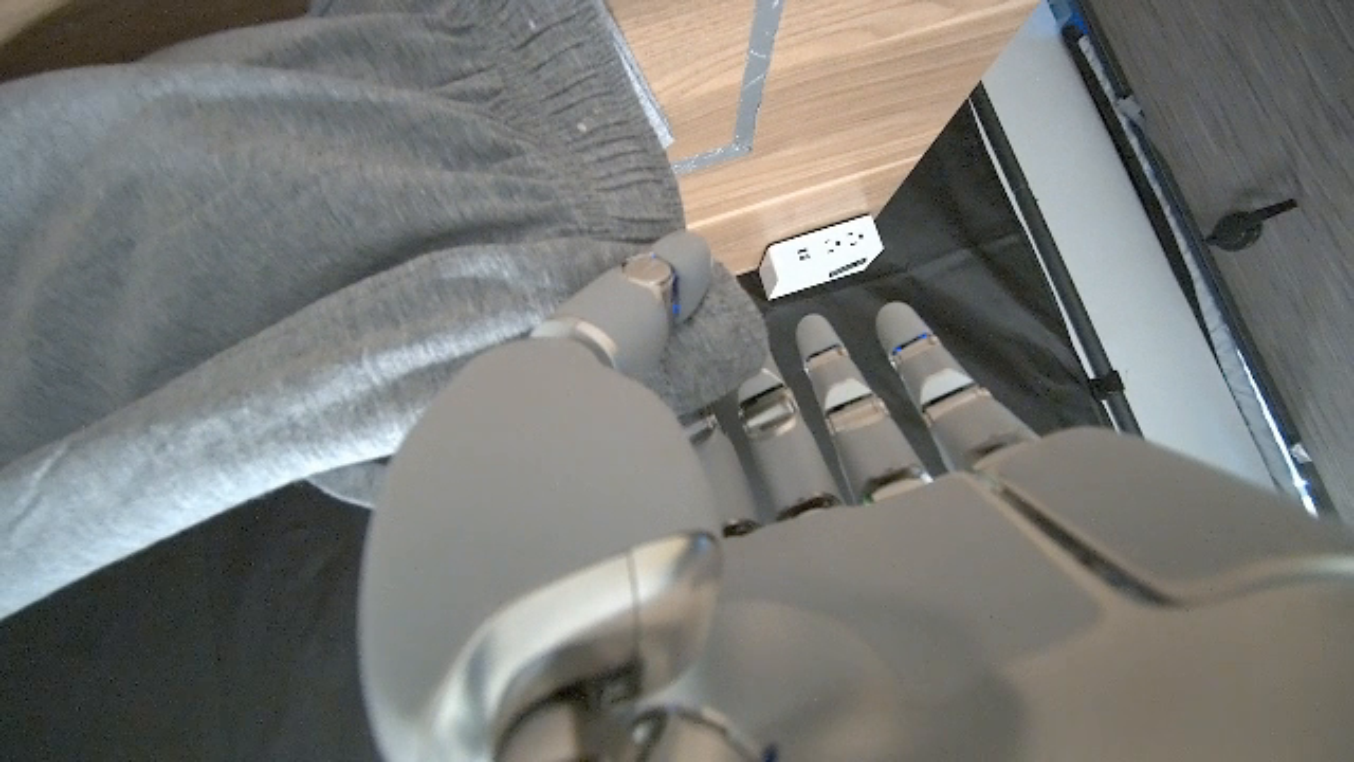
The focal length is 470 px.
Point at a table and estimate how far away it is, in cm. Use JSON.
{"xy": [847, 106], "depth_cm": 38.0}
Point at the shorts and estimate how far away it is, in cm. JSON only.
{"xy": [254, 233], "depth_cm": 13.1}
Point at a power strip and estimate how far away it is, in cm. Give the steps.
Pixel: (819, 248)
Edges: (759, 276), (878, 238)
Apparent size = √((878 − 759)² + (276 − 238)²) = 125 px
True size ≈ 15.1 cm
Depth = focal length × true size / apparent size = 470 × 15.1 / 125 = 56.8 cm
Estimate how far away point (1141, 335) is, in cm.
122.4
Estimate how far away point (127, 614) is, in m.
0.610
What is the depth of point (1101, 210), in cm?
126.8
